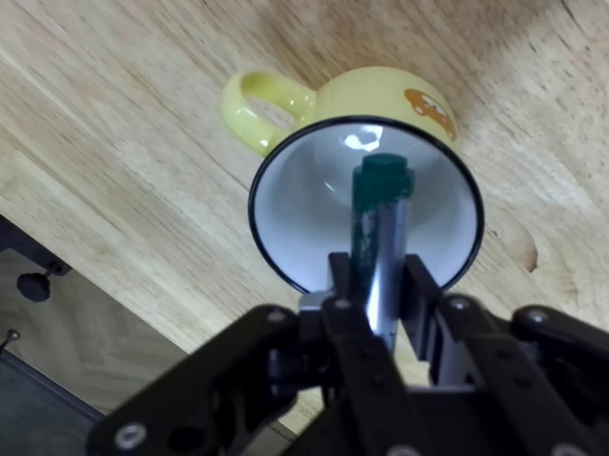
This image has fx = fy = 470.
the marker at pixel x=385, y=221 depth (from camera): 14.8 centimetres
the spot at pixel x=224, y=241 depth (from camera): 32.6 centimetres
the spot at pixel x=23, y=415 depth (from camera): 203.3 centimetres
the spot at pixel x=118, y=334 depth (from camera): 158.9 centimetres
the spot at pixel x=1, y=57 depth (from camera): 27.8 centimetres
the spot at pixel x=505, y=271 depth (from camera): 29.2 centimetres
the spot at pixel x=113, y=376 distance from lens: 175.8 centimetres
camera depth of the spot at pixel x=561, y=114: 23.4 centimetres
